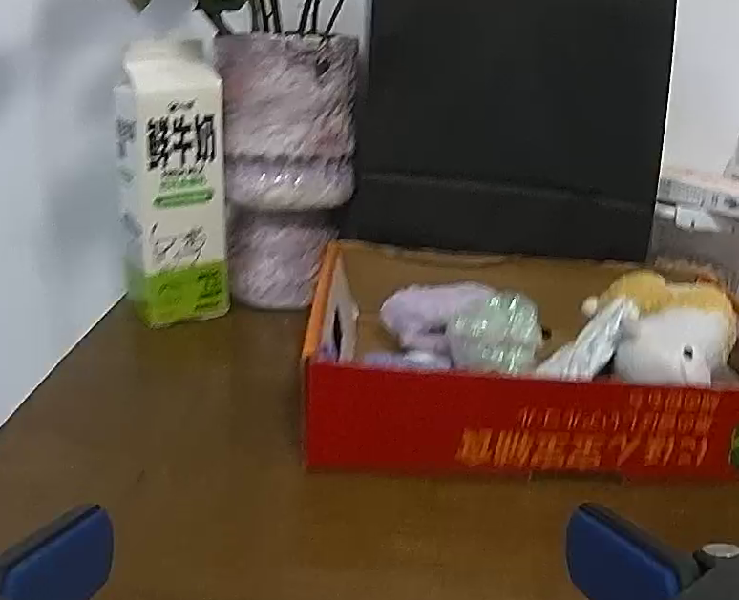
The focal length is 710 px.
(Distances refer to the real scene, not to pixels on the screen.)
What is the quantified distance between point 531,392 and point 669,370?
8.7cm

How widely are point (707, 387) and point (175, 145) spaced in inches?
16.67

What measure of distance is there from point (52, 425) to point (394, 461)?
0.22 meters

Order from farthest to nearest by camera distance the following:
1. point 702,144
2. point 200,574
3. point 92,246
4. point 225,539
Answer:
point 92,246 > point 702,144 > point 225,539 > point 200,574

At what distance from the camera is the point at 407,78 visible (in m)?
0.57

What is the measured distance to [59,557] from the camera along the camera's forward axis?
109mm

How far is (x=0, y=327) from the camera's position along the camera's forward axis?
79.1 centimetres

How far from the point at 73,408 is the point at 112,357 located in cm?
8.1

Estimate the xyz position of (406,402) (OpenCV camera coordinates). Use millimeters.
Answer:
(20, 55, 382)

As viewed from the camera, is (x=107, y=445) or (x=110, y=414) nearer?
(x=107, y=445)

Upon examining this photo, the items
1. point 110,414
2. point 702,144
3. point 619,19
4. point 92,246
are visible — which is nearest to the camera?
point 110,414

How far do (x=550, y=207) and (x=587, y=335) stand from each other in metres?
0.18

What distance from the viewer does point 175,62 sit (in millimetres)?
545

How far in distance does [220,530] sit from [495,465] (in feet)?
0.52

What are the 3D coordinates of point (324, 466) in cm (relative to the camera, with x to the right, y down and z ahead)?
(-2.6, 9.6, 40.4)

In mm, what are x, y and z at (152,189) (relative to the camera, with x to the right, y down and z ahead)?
(-172, -89, 545)

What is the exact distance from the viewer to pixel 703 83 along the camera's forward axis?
652mm

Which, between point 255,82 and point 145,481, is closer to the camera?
point 145,481

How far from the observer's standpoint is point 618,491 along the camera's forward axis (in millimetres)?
395

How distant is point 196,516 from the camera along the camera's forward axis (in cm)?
35.8

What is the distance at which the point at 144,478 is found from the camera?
0.39m

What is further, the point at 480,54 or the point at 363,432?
the point at 480,54

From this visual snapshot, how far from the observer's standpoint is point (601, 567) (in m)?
0.12
